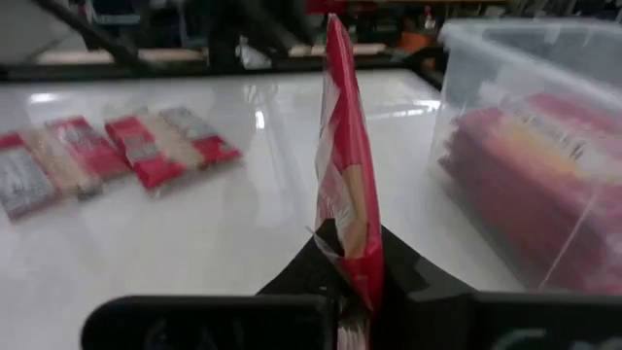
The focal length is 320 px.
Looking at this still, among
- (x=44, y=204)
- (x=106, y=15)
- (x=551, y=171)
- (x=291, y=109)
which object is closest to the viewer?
(x=551, y=171)

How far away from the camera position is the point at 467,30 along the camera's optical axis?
0.900ft

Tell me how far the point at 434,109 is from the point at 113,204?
43.8 cm

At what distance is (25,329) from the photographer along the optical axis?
0.19 meters

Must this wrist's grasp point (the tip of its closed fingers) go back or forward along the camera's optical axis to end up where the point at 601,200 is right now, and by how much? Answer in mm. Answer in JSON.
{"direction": "forward", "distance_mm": 65}

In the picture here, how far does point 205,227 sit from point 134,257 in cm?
5.7

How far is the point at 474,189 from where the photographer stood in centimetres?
28.1

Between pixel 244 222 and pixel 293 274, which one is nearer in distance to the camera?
pixel 293 274

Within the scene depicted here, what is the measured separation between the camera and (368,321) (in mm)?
76

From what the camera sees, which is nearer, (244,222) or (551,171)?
(551,171)

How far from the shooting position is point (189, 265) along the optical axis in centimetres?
23.6

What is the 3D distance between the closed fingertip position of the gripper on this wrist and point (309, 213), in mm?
179

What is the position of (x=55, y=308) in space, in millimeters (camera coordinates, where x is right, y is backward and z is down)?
(-168, -203, 87)

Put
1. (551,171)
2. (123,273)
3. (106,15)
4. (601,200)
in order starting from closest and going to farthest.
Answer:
(601,200) → (551,171) → (123,273) → (106,15)

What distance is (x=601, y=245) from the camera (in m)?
0.18

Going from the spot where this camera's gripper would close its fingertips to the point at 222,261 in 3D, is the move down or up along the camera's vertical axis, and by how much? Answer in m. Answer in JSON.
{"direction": "down", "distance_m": 0.047}

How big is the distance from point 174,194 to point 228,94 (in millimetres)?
237

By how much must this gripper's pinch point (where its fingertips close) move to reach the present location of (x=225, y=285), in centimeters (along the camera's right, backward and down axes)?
(-7.3, -11.5, 6.0)

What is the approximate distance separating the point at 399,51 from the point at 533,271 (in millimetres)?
537

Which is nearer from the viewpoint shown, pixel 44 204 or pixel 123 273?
pixel 123 273

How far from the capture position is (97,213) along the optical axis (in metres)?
0.27

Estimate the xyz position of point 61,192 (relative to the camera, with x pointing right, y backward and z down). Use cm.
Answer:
(-22.4, -27.7, 1.4)

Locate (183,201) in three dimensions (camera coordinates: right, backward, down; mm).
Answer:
(-120, -291, 24)

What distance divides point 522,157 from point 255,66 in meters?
0.45

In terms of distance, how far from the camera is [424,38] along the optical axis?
2.61 metres

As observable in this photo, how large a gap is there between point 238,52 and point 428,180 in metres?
0.40

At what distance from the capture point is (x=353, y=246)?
75 millimetres
